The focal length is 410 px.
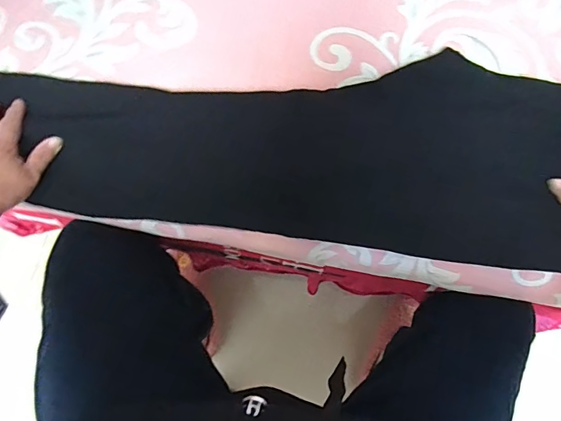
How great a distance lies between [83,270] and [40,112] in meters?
0.20

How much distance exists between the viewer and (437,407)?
18.13 inches

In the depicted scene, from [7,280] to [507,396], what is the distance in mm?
859

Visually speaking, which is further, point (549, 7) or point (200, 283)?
point (200, 283)

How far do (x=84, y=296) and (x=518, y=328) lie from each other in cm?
54.8

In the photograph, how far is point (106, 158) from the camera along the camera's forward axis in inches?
21.15

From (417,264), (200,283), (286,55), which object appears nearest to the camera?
(417,264)

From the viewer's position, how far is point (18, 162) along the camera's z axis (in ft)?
1.67

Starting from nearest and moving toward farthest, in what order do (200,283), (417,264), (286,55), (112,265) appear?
(417,264)
(286,55)
(112,265)
(200,283)

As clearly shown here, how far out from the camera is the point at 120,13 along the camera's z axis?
57.2 centimetres

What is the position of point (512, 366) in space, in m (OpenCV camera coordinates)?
(0.285, 0.192, 0.479)

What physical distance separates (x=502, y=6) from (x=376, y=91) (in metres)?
0.21

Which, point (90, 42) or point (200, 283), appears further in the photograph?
point (200, 283)

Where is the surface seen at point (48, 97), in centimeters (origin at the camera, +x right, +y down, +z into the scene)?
(-28.4, -14.3, 55.4)

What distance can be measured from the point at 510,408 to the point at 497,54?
0.43m

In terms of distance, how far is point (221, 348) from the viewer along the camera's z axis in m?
0.92

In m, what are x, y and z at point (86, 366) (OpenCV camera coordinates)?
(-0.218, 0.177, 0.515)

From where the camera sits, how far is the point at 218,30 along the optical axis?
1.801 ft

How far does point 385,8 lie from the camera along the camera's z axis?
1.716 ft

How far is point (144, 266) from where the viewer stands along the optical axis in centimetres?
59.7

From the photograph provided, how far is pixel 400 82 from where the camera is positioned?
1.588 feet

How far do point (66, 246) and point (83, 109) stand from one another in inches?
6.85

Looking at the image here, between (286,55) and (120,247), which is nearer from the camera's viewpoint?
(286,55)
